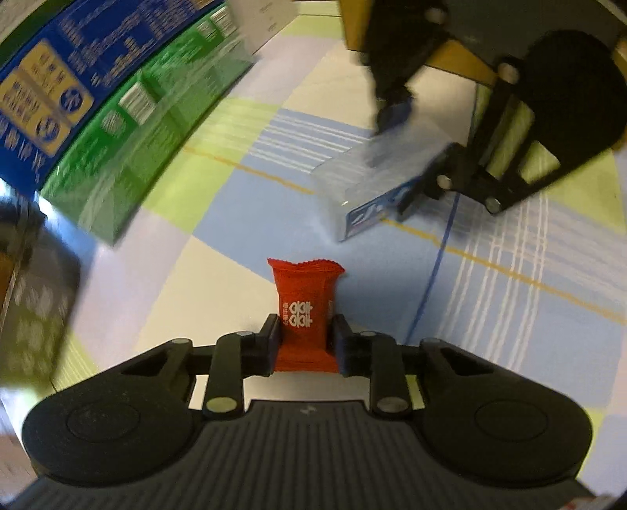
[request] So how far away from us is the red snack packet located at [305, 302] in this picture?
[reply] 0.141m
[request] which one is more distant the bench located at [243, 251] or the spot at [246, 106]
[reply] The spot at [246, 106]
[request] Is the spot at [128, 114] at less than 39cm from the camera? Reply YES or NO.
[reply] YES
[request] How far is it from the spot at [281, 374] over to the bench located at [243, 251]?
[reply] 0.086m
